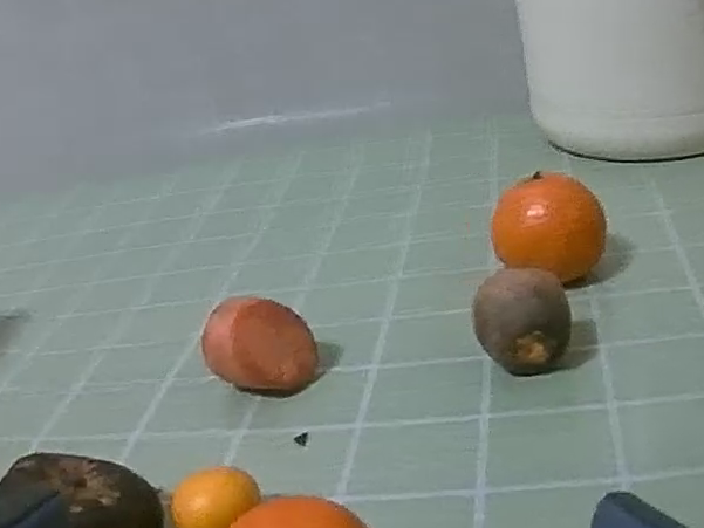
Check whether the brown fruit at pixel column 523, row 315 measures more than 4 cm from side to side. no
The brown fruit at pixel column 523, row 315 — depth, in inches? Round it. ~10 in
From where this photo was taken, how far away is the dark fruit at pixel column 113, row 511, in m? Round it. ~0.20 m
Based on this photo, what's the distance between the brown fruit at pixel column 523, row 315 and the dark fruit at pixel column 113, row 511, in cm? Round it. ~13 cm
